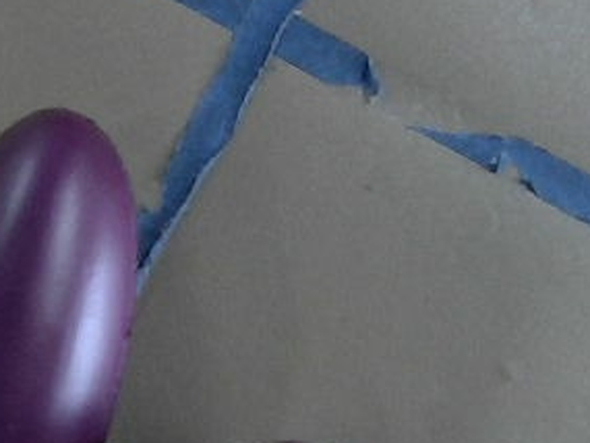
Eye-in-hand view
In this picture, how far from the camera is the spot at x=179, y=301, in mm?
202
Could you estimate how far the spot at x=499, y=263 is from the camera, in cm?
21.3
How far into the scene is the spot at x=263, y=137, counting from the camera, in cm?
20.5
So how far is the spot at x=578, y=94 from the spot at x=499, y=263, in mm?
42
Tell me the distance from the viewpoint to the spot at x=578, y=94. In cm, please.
21.6
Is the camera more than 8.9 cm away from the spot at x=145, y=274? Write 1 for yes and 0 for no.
1
